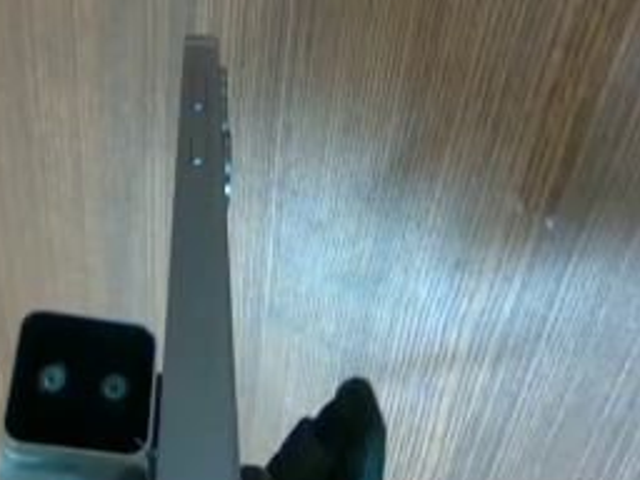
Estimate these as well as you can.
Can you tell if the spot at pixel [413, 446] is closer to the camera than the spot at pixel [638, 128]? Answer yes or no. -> No.
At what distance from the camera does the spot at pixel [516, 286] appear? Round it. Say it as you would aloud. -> Thirteen inches.
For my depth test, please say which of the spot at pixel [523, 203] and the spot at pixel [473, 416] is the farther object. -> The spot at pixel [473, 416].
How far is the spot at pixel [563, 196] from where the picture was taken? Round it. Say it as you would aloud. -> Twelve inches.
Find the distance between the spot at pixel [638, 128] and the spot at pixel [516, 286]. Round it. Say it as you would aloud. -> Three inches.
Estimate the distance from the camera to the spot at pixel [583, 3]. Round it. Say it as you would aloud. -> Eleven inches.
